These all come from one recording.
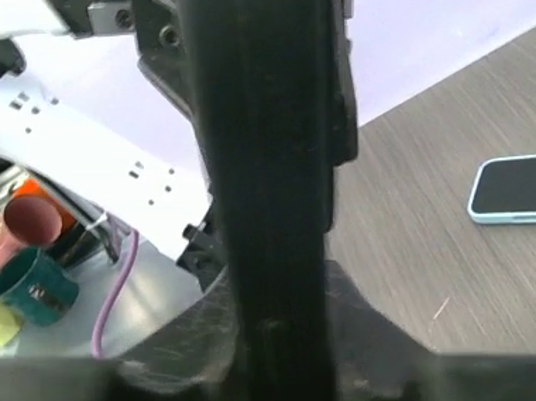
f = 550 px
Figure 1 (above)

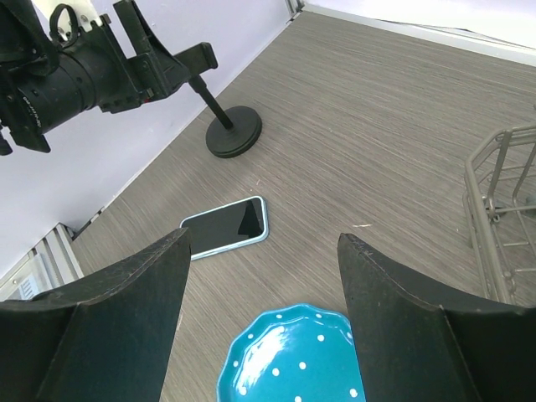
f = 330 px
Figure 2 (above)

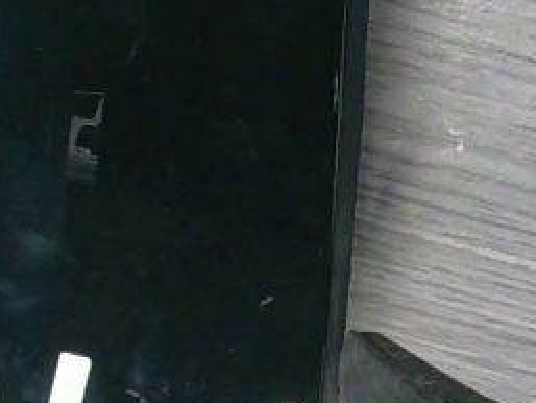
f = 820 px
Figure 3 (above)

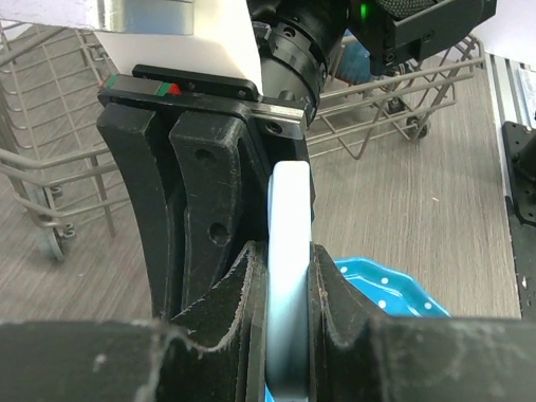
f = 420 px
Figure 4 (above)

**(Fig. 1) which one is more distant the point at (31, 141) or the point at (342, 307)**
Probably the point at (31, 141).

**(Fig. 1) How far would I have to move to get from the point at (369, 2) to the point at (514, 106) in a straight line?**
It's about 231 mm.

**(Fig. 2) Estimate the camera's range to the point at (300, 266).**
Maybe 444 mm.

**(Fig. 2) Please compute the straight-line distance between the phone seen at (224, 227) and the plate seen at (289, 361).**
Roughly 216 mm.

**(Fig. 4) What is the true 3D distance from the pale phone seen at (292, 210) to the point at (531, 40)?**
Around 816 mm.

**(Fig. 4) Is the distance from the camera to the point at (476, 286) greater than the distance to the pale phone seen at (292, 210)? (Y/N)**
Y.

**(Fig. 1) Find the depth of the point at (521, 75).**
Around 604 mm.

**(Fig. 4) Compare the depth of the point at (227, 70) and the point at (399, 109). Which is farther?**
I'd go with the point at (399, 109).

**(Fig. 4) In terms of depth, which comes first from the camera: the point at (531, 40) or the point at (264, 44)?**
The point at (264, 44), it seems.

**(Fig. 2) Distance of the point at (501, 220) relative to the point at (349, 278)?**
About 340 mm, straight-line.

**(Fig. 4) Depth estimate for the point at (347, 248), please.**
Roughly 446 mm.

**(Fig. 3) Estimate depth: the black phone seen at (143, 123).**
I'd say 139 mm.

